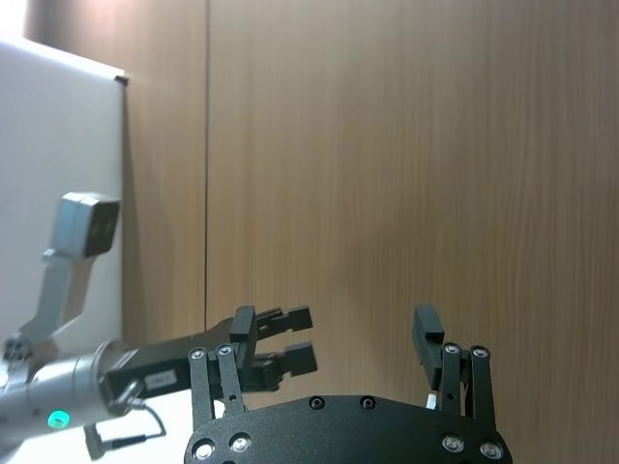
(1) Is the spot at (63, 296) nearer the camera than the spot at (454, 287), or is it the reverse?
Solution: The spot at (63, 296).
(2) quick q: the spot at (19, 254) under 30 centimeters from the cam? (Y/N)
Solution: N.
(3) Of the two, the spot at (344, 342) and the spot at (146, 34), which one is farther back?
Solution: The spot at (146, 34).
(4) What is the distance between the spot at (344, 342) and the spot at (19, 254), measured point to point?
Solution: 70.0 centimeters.
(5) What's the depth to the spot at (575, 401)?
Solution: 34.3 centimeters.
